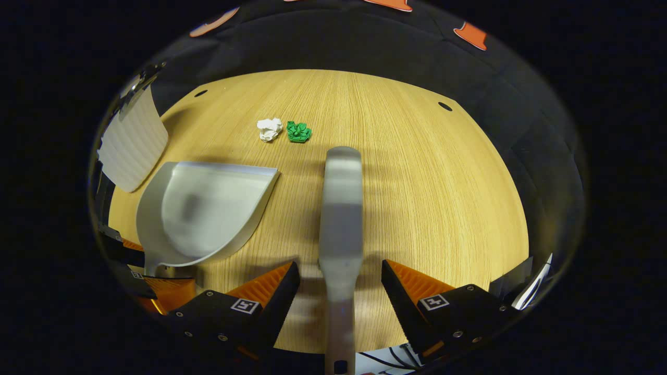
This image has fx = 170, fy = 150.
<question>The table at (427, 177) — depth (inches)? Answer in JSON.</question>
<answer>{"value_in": 8.3}</answer>
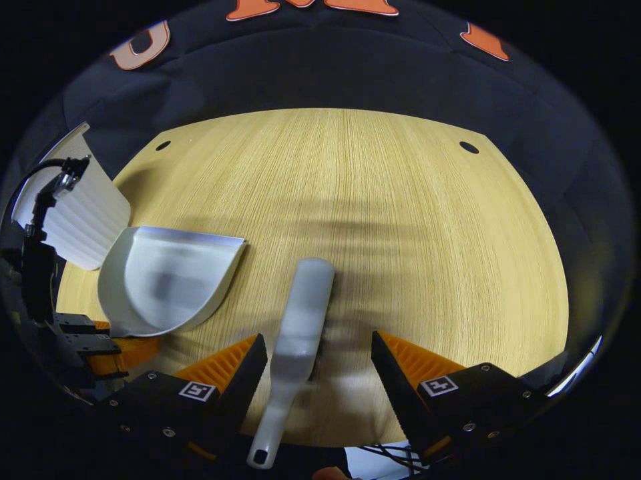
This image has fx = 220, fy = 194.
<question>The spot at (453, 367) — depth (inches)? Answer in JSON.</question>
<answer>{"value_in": 3.1}</answer>
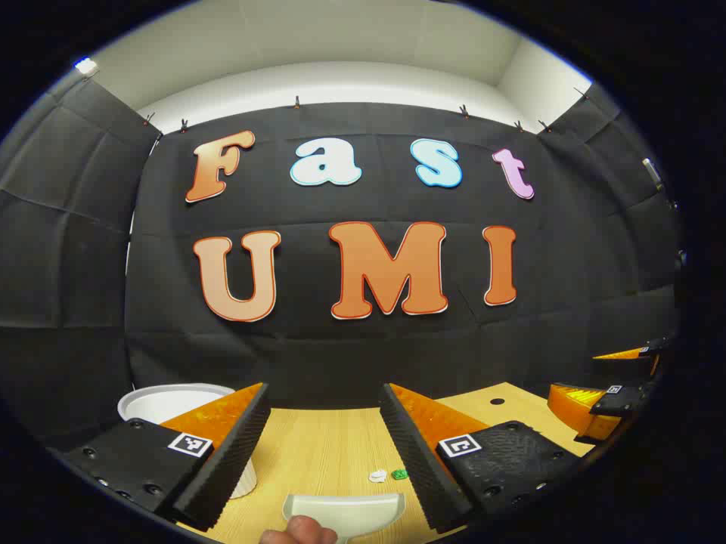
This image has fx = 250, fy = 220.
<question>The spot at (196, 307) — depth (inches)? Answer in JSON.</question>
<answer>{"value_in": 22.6}</answer>
